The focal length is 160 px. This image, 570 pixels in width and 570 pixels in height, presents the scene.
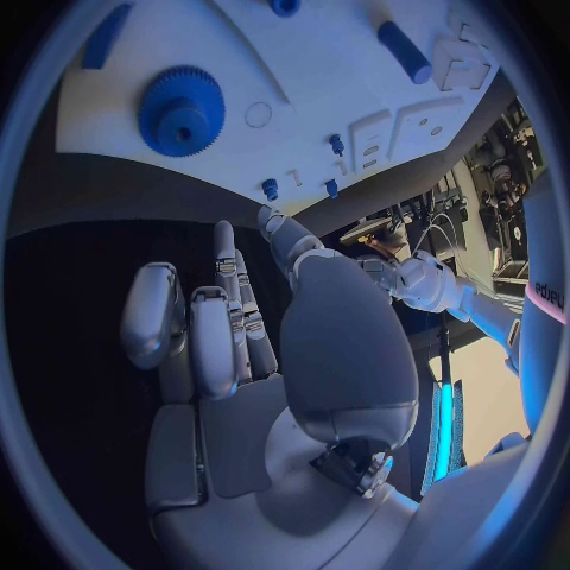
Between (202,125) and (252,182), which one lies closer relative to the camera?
(202,125)

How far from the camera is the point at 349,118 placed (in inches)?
5.00

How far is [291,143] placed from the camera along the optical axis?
0.149 metres

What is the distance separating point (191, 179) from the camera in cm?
14.6

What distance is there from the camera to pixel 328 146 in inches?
6.62

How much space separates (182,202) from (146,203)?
4.7 cm

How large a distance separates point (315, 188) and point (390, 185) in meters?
0.256

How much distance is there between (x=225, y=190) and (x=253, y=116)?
10.1cm

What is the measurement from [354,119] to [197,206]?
0.218 meters

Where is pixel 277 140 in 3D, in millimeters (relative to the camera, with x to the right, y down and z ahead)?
(-4, -121, 141)

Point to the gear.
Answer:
(181,111)

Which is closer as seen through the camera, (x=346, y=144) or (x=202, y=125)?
(x=202, y=125)

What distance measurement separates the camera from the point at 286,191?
0.250 metres

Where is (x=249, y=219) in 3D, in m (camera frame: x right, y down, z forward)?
(-0.064, -0.108, 0.311)

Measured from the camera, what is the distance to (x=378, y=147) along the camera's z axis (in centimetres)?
17.1

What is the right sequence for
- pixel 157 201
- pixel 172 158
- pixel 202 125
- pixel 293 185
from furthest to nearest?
pixel 293 185, pixel 157 201, pixel 172 158, pixel 202 125

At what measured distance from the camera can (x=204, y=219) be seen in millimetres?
238

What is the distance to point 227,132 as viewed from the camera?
0.364ft
